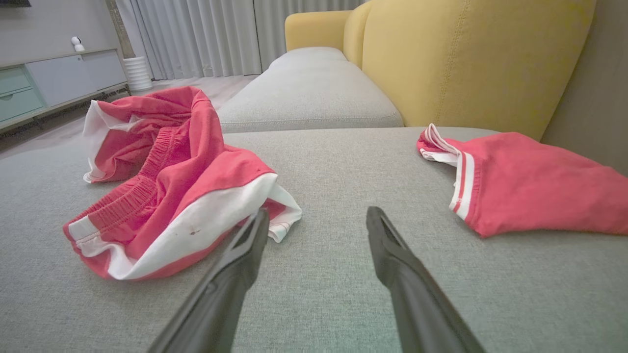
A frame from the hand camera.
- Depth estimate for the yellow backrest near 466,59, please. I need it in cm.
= 50
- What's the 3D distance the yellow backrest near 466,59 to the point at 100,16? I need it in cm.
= 373
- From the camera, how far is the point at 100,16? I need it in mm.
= 2497
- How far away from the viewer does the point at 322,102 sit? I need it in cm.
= 69
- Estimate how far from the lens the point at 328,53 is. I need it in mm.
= 1946
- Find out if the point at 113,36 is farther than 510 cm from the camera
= no
